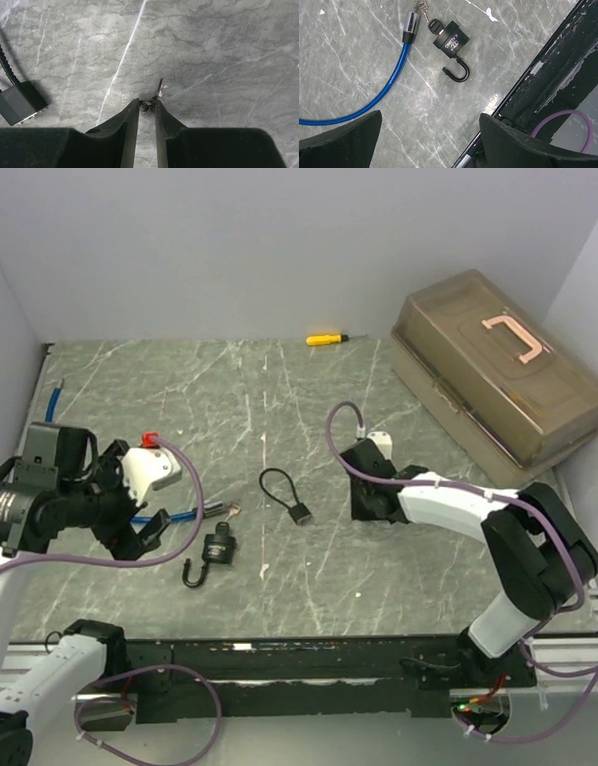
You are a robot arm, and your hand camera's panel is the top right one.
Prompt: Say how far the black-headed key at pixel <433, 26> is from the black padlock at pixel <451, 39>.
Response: Close to 4.7 centimeters.

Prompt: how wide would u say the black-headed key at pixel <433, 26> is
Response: My estimate is 2.8 centimeters.

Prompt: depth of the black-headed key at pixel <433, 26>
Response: I'd estimate 33.3 centimeters.

